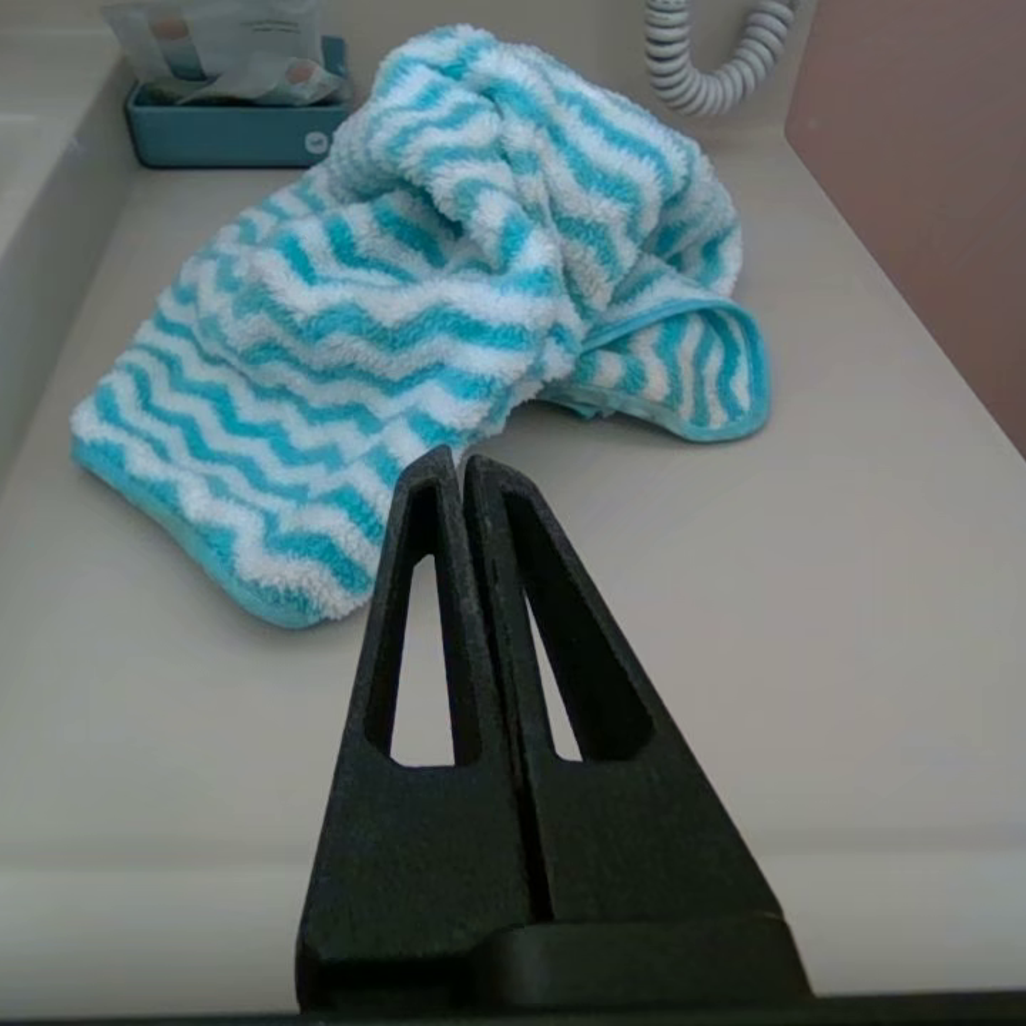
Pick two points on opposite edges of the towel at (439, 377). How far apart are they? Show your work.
Physical span: about 20.8 cm
Endpoints: (229, 593), (678, 134)
Apparent span = sqrt((678 - 229)^2 + (593 - 134)^2) = 642 px
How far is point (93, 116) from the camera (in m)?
0.414
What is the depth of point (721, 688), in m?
0.268
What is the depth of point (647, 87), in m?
0.468
